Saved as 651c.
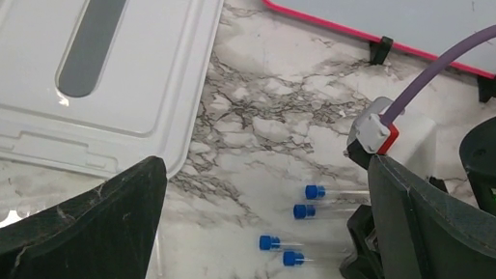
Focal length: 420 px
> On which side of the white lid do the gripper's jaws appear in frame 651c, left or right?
Right
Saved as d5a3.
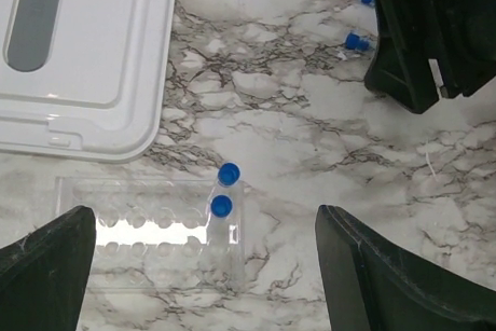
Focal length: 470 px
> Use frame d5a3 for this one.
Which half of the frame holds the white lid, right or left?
Left
